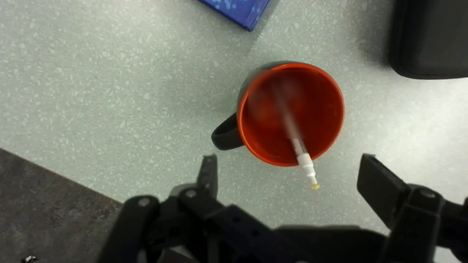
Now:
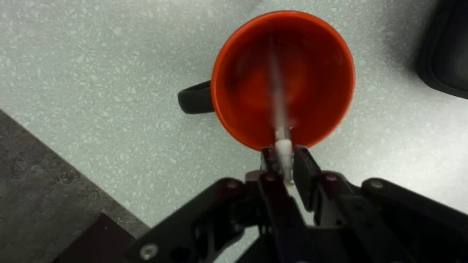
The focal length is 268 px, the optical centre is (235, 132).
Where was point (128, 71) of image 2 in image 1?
[162, 124]
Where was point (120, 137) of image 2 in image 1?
[167, 176]
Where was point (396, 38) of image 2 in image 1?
[367, 43]
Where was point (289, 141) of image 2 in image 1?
[307, 154]
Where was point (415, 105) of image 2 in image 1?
[397, 90]
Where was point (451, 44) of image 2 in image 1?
[410, 45]
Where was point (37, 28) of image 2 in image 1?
[84, 110]
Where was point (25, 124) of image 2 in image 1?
[90, 185]
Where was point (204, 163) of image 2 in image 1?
[239, 179]
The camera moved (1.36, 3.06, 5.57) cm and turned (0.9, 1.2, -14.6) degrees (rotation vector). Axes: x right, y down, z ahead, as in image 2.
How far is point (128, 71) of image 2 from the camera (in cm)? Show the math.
Match in image 1: (162, 124)
Lens distortion: small
With the camera's turn undone = (162, 124) rotated by (-0.9, -1.2, 14.6) degrees = (160, 109)
Disparity in y = 109 − 71 = 38 px
Pixels from centre = 109 − 132 = -23 px
Depth = (focal length × move down − pixels from centre × move ahead) ÷ disparity = (268 × 3.06 − (-23) × 5.57) ÷ 38 = (820.08 − (-128.11)) ÷ 38 = 948.19 ÷ 38 = 25.0 cm
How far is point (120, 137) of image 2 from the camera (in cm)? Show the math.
Match in image 1: (167, 176)
Lens distortion: small
With the camera's turn undone = (167, 176) rotated by (-0.9, -1.2, 14.6) degrees = (151, 161)
Disparity in x = 151 − 120 = 31 px
Pixels from centre = 151 − 235 = -84 px
Depth = (focal length × move right − pixels from centre × move ahead) ÷ disparity = (268 × 1.36 − (-84) × 5.57) ÷ 31 = (364.48 − (-467.88)) ÷ 31 = 832.36 ÷ 31 = 26.9 cm
